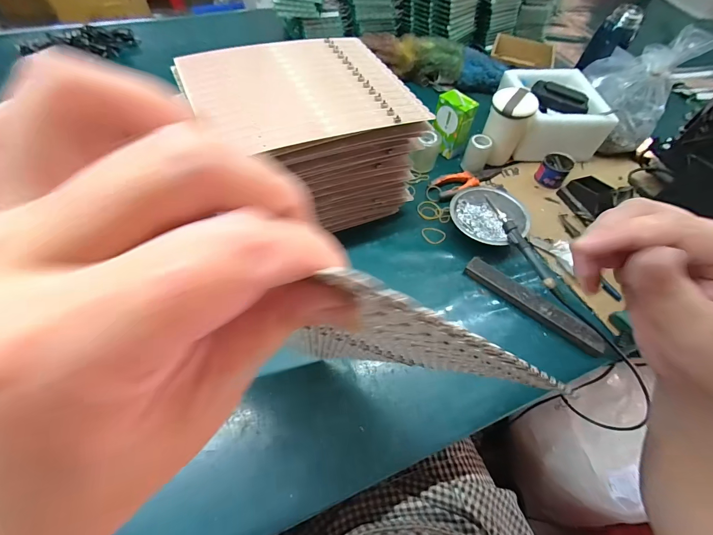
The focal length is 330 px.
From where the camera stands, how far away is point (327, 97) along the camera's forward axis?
0.429 meters

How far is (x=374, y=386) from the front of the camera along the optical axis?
16.45 inches

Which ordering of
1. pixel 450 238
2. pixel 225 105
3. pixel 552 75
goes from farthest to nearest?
1. pixel 552 75
2. pixel 450 238
3. pixel 225 105

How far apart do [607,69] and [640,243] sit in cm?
80.2

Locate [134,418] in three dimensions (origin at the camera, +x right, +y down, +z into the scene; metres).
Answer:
(-0.049, 0.033, 0.072)

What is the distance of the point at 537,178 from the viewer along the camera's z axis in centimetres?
63.2

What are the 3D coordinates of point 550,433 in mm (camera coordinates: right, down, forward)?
(341, 292, 576)

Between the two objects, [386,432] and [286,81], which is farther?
[286,81]

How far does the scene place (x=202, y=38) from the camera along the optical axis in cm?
90.6

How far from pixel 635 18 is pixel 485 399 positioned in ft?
2.731

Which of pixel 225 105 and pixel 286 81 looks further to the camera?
pixel 286 81

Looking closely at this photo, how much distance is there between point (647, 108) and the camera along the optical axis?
1.960ft

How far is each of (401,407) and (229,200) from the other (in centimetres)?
38.7

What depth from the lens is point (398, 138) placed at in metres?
0.444

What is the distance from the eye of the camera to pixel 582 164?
25.84 inches

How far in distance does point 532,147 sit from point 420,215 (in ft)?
0.892

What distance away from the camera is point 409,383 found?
0.416m

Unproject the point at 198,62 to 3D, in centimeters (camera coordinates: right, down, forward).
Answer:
(-22.0, -28.6, 45.7)

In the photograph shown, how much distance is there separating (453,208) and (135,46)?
926 millimetres

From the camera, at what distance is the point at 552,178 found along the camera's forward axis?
1.991ft

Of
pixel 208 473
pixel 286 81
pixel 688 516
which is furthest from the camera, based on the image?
pixel 286 81

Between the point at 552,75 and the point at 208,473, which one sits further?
the point at 552,75

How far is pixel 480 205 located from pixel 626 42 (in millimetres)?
516
